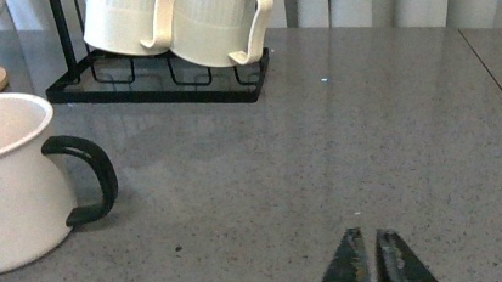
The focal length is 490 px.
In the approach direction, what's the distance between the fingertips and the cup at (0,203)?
Around 143 millimeters
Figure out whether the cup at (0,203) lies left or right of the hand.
Left
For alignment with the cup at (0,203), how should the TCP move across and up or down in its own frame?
Left: 189 millimeters, down: 106 millimeters
